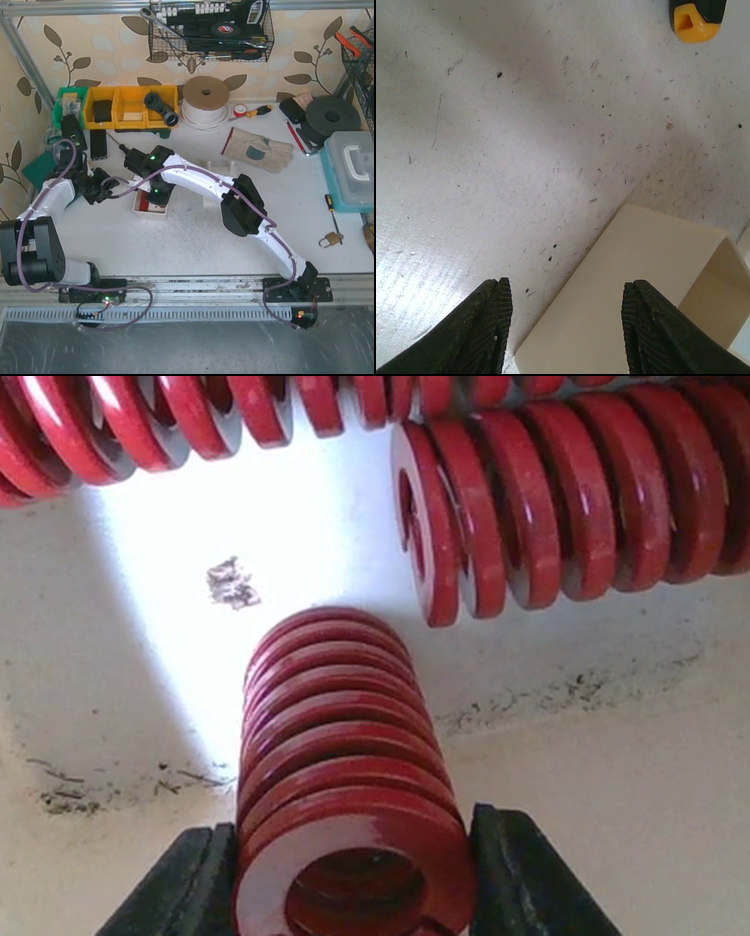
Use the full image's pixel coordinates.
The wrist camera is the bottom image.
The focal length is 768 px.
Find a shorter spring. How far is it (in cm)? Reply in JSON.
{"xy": [603, 498], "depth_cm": 9.7}
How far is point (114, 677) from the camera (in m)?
0.130
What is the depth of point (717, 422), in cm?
10.0
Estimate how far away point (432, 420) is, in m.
0.101
